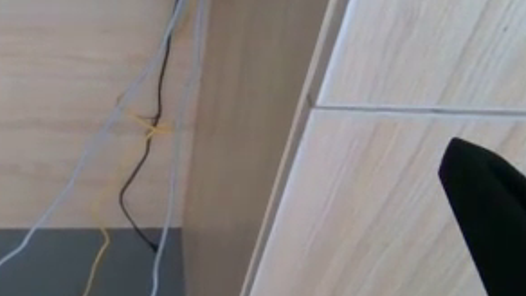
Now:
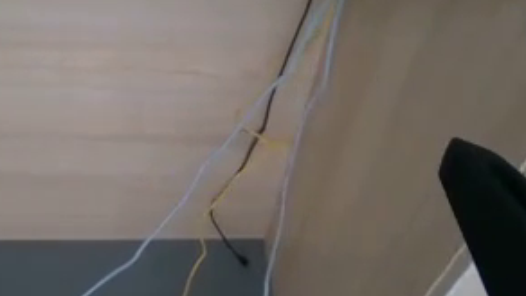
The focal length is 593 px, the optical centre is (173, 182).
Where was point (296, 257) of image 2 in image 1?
[191, 243]
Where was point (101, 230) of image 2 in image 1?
[15, 218]
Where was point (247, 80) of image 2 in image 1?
[131, 65]
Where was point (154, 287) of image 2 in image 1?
[62, 275]
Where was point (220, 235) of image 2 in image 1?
[131, 224]
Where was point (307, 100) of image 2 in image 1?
[193, 84]
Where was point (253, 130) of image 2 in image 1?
[145, 117]
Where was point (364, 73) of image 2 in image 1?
[216, 53]
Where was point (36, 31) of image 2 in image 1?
out of view
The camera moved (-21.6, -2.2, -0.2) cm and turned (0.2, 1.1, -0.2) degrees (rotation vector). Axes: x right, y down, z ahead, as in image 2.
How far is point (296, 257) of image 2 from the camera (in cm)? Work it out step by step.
Match in image 1: (191, 243)
Lens distortion: small
Without the rotation = (191, 243) rotated by (-0.2, -1.1, 0.2) degrees = (179, 245)
Disparity in x = 179 - 296 = -117 px
Pixels from centre = 179 - 173 = 6 px
Depth = (focal length * move right - pixels from centre * move ahead) / disparity = (593 * (-21.6) - 6 * (-0.2)) / (-117) = (-12808.8 - (-1.2)) / (-117) = -12807.6 / (-117) = 109.5 cm
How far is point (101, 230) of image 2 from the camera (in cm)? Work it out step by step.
Match in image 1: (15, 218)
Lens distortion: small
Without the rotation = (15, 218) rotated by (-0.2, -1.1, 0.2) degrees = (3, 220)
Disparity in x = 3 - 101 = -98 px
Pixels from centre = 3 - 173 = -170 px
Depth = (focal length * move right - pixels from centre * move ahead) / disparity = (593 * (-21.6) - (-170) * (-0.2)) / (-98) = (-12808.8 - 34) / (-98) = -12842.8 / (-98) = 131.0 cm
